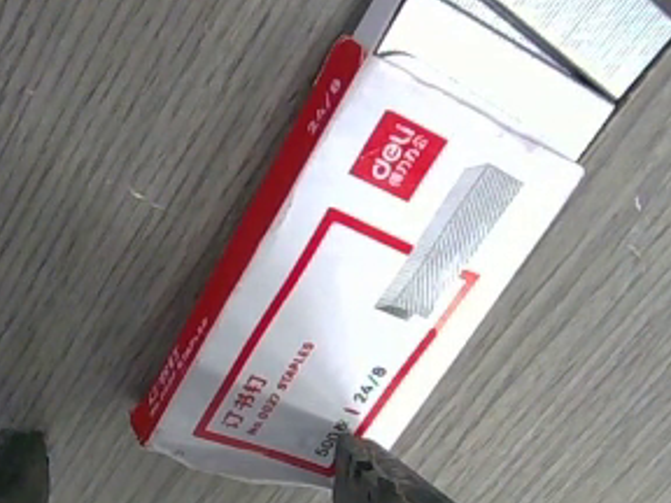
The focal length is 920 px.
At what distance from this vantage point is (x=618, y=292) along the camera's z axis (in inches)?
6.44

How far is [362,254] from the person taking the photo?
133mm

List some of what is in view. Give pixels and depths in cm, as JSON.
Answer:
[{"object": "red-and-white staple box", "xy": [334, 303], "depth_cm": 13.5}]

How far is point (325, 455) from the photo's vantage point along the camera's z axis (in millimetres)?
149

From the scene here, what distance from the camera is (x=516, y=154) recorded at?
0.434 feet

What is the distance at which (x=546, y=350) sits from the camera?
0.17 meters

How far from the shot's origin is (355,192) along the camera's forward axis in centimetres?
12.9

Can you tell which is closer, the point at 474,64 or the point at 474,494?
the point at 474,64

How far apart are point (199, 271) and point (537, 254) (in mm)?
56

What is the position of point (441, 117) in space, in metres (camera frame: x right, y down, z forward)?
(0.014, -0.018, 0.127)

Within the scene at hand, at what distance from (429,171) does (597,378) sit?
0.06 m

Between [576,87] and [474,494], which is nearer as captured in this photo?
[576,87]

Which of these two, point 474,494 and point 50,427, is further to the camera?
point 474,494

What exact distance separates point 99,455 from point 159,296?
0.03 m

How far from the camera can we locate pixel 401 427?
150 millimetres

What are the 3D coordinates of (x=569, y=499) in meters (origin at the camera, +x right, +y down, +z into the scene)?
(0.046, 0.049, 0.184)

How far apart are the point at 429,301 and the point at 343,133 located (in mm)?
30

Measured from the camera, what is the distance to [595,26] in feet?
0.43
